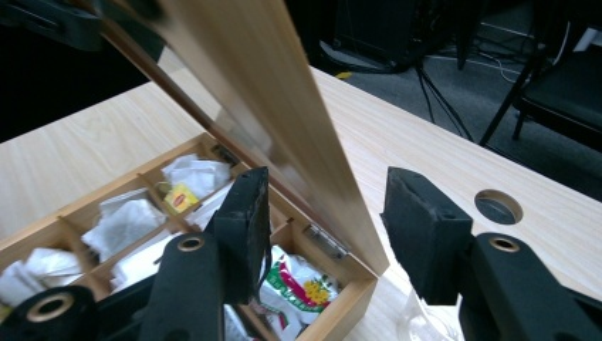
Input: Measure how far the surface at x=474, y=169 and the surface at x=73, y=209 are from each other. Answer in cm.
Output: approx. 43.6 cm
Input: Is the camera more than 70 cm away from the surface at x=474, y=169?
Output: no
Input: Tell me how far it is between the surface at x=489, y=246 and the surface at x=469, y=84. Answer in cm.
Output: approx. 186.1 cm
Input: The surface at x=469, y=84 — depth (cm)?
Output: approx. 164.1 cm
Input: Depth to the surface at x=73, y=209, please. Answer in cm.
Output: approx. 26.4 cm
